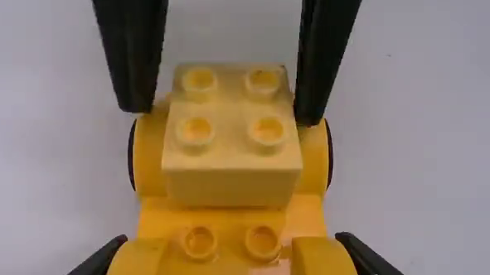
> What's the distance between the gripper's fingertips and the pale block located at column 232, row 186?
0.027 metres.
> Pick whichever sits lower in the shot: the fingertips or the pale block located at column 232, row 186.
The fingertips.
